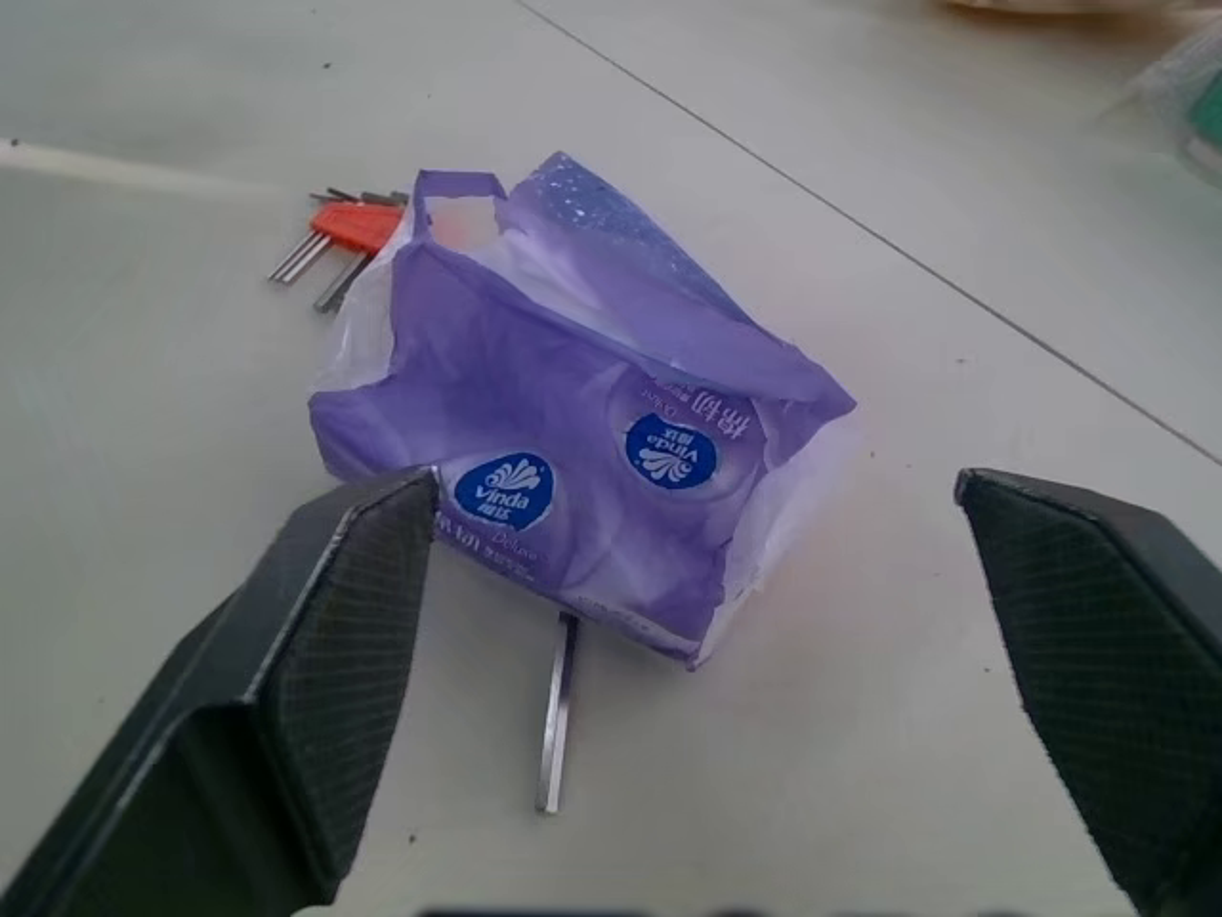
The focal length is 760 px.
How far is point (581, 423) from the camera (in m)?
0.192
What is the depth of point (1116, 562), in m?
0.071
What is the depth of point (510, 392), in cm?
19.7
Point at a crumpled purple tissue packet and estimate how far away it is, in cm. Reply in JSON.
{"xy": [573, 461], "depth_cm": 18.7}
